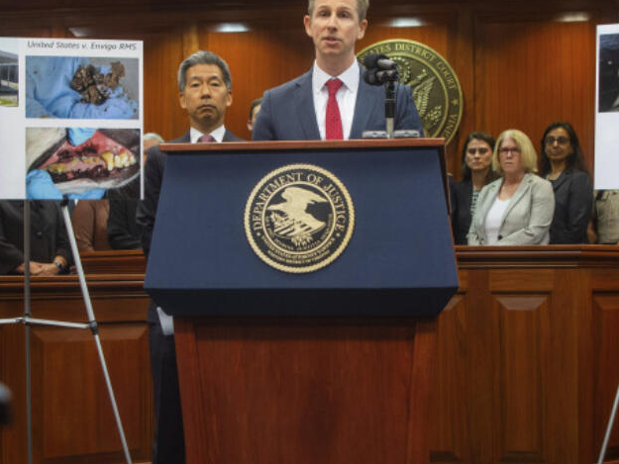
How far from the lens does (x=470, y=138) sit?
221 inches

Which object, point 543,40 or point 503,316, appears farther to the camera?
point 543,40

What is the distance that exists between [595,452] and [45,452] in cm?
210

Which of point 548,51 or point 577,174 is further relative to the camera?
point 548,51

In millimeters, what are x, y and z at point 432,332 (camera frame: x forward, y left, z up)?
(2055, -261, -215)

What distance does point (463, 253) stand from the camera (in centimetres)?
377

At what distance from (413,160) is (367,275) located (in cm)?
26

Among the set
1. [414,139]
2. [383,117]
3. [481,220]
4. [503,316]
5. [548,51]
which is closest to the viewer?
[414,139]

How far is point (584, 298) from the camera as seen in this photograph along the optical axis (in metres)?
3.71

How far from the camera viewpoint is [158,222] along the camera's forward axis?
205 centimetres

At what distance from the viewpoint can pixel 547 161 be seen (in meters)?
5.53

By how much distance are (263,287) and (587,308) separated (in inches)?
81.9

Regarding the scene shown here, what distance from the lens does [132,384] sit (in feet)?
12.5

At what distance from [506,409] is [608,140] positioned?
125 centimetres

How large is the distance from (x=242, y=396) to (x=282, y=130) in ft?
2.86

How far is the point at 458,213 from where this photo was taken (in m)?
5.45

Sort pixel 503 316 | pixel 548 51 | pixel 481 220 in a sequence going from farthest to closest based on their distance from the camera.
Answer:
pixel 548 51
pixel 481 220
pixel 503 316

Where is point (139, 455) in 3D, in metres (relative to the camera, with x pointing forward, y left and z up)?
(3.83, 0.68, -0.89)

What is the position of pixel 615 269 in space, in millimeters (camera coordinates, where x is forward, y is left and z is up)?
(3823, -1208, -149)

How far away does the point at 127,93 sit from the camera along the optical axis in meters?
3.21

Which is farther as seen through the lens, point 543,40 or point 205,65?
point 543,40

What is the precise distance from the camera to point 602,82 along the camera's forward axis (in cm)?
296

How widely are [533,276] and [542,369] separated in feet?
1.18
